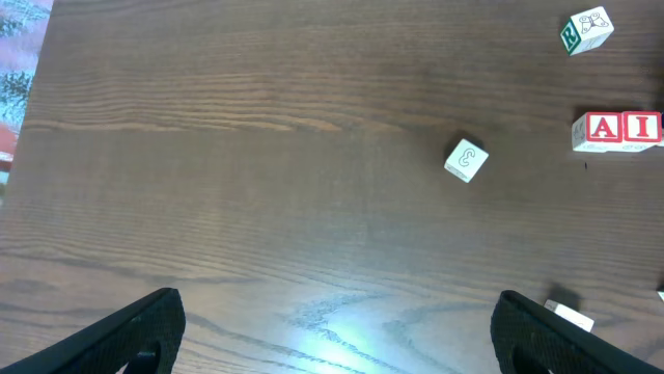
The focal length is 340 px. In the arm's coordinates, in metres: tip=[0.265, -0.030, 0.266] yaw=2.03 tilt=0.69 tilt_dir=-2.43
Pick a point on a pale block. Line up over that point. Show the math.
Pale block: at (598, 126)
Where the gripper would land: (384, 271)
Error right in the image: about 0.205 m
Error up in the image: about 0.136 m
Image right, in the arm's axes = (cos(yaw), sin(yaw)) = (cos(2.03), sin(2.03)) = (-0.443, 0.896)
Image up, in the arm's axes = (-sin(yaw), cos(yaw)) = (-0.896, -0.443)
Move = error right * image right + error up * image up = 0.205 * (-0.443, 0.896) + 0.136 * (-0.896, -0.443) = (-0.213, 0.123) m
Target = tip + move = (0.265, -0.030) + (-0.213, 0.123) = (0.052, 0.093) m
Distance to move = sqrt((-0.213)^2 + 0.123^2) = 0.246 m
Already lined up (within 0.02 m)? 0.246 >= 0.02, so no
